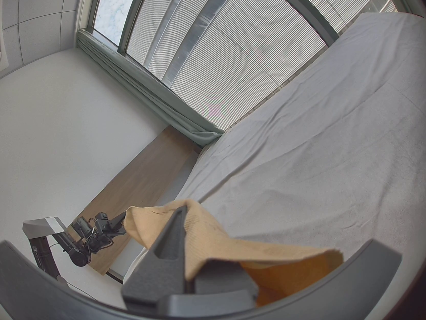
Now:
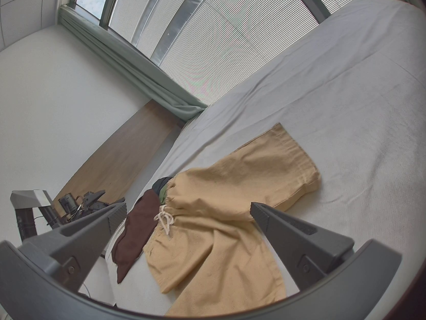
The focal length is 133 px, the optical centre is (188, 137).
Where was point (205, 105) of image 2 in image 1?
[222, 130]
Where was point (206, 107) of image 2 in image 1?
[223, 133]
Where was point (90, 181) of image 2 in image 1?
[110, 206]
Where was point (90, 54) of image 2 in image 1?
[108, 79]
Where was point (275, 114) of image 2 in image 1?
[299, 148]
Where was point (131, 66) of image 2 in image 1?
[149, 93]
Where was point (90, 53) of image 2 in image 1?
[108, 78]
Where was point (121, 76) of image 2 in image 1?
[138, 102]
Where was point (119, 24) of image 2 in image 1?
[136, 52]
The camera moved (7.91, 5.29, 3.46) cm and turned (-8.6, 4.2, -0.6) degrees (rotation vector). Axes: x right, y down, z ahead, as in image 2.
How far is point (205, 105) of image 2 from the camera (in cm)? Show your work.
Match in image 1: (222, 130)
Lens distortion: small
Corrected for the turn = (222, 130) rotated by (8.6, -4.2, 0.6) degrees = (212, 110)
Shift in x = 212 − 205 = 7 px, too small to triangulate
Depth by eye ≈ 130.5 cm
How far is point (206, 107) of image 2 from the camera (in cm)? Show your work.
Match in image 1: (223, 133)
Lens distortion: small
Corrected for the turn = (223, 133) rotated by (8.6, -4.2, 0.6) degrees = (213, 113)
Shift in x = 213 − 206 = 7 px, too small to triangulate
Depth by eye ≈ 130.5 cm
